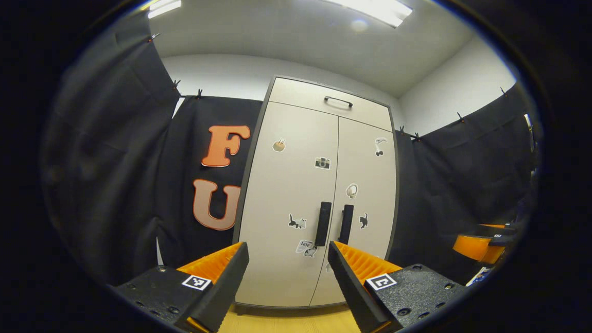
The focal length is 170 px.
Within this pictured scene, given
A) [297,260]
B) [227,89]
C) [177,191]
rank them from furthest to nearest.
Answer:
[227,89]
[177,191]
[297,260]

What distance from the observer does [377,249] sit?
46.3 cm

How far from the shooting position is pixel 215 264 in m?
0.090

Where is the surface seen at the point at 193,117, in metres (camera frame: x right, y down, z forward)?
(-0.777, -0.425, 1.029)

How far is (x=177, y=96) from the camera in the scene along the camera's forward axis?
99.2 centimetres

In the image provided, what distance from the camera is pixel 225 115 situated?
1117mm

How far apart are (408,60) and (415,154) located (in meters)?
1.872

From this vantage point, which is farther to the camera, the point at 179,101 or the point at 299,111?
the point at 179,101

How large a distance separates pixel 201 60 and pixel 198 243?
2.877 meters

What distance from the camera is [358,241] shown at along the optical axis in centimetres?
46.8

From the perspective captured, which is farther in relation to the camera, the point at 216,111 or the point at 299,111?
the point at 216,111

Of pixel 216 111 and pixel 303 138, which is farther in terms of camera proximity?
pixel 216 111

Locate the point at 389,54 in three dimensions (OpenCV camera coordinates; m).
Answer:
(1.382, -1.809, 1.532)

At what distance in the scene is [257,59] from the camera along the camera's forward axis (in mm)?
1998

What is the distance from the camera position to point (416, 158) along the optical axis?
3.347ft

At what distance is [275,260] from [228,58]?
2.909 meters

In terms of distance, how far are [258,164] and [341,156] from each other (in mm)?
271

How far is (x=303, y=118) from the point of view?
0.547 m

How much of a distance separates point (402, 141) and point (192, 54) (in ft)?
11.243

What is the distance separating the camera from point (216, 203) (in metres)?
0.974

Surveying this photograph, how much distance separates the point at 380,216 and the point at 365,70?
2666mm

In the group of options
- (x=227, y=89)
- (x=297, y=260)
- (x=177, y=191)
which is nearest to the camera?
(x=297, y=260)

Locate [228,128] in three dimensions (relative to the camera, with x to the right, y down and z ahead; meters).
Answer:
(-0.488, -0.314, 1.099)
